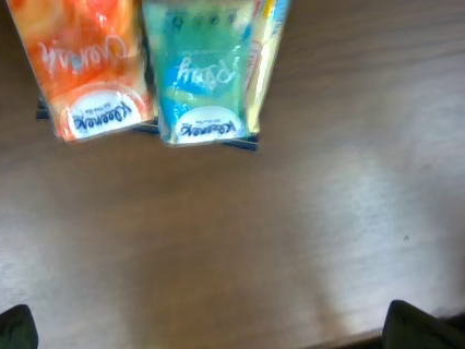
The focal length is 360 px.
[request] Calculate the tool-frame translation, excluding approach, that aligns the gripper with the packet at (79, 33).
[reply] 59 mm to the left, 69 mm up.
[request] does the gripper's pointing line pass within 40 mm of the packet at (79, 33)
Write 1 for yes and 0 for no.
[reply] 0
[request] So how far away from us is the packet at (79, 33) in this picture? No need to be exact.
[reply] 157 mm.
